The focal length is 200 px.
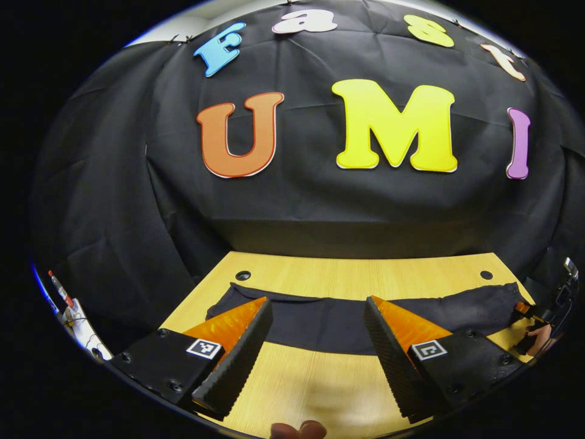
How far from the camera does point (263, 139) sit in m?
0.518

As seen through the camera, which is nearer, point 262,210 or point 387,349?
point 387,349

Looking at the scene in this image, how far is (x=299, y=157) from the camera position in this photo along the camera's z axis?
507 millimetres

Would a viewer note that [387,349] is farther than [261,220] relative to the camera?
No

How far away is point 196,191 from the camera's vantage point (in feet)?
2.072

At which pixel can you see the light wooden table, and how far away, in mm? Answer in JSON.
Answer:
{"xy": [356, 277], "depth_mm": 548}

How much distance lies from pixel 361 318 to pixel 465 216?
47.3cm

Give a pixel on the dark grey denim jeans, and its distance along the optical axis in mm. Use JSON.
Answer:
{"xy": [326, 321], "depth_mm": 398}

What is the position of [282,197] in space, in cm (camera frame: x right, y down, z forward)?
(-3.0, -7.4, 56.6)

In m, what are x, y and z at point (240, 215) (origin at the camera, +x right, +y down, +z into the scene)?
(-0.172, -0.015, 0.625)

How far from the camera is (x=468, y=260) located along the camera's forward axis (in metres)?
0.482

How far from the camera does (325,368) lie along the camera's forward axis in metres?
0.271

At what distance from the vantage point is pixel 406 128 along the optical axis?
1.259 feet

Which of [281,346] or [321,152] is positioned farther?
[321,152]

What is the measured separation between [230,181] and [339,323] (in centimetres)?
54.9

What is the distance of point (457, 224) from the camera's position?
1.483ft

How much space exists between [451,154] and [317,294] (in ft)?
1.908

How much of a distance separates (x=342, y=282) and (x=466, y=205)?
0.472 m

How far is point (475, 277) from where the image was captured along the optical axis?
1.283 ft
